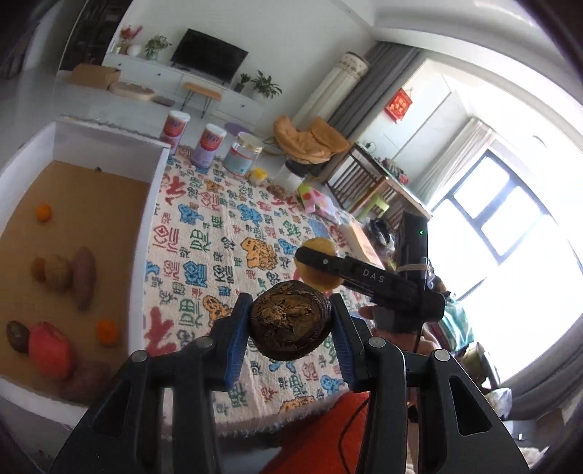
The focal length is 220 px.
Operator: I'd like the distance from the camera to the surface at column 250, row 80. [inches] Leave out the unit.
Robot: 91.7
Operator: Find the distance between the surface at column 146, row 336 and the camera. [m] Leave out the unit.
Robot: 0.249
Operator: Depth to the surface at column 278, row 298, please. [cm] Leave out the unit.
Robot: 10.6
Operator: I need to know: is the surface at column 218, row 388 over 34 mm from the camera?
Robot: Yes.
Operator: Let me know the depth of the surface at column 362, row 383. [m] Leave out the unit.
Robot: 0.064
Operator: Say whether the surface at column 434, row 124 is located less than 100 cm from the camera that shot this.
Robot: No.
